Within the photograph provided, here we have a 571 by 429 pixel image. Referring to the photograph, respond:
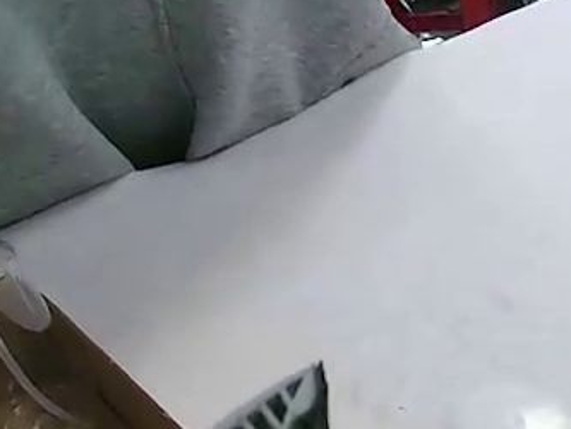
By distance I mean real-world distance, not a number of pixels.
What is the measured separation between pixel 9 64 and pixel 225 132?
15.1 cm

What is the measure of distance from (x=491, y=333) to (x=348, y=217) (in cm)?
12.7

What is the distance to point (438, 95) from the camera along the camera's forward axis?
21.83 inches

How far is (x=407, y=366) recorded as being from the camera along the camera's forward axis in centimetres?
36.5

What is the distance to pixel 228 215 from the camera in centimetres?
49.2

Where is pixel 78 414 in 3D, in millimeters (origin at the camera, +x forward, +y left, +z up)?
(393, 101, -98)

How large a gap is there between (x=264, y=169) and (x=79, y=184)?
0.125 metres

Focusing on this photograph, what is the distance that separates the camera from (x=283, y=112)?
576mm

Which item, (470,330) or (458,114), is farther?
(458,114)

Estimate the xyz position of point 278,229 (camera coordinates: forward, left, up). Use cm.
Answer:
(46.9, 0.4, -0.9)

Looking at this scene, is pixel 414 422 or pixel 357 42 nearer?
pixel 414 422

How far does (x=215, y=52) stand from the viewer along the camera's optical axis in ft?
1.655

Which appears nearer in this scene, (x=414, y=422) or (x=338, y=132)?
(x=414, y=422)

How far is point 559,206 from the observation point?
43.2 cm

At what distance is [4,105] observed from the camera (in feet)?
1.508

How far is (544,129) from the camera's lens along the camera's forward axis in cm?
49.6

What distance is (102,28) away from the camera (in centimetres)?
46.0

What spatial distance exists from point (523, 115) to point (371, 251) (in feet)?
0.536

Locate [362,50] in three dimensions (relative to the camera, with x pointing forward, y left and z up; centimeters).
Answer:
(59.1, -5.9, 12.5)

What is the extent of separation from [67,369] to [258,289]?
0.104m

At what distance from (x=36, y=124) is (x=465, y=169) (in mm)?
261
